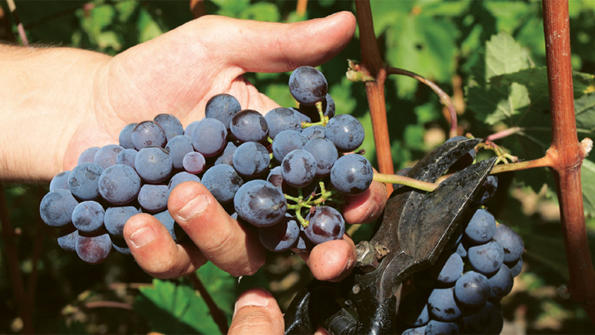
width of the single grape at (260, 203) (mm): 17
the second grape cluster at (228, 163) real-world length (mm): 116
width (the purple grape at (119, 184)) (mm): 14
depth of the purple grape at (119, 184) (mm): 189
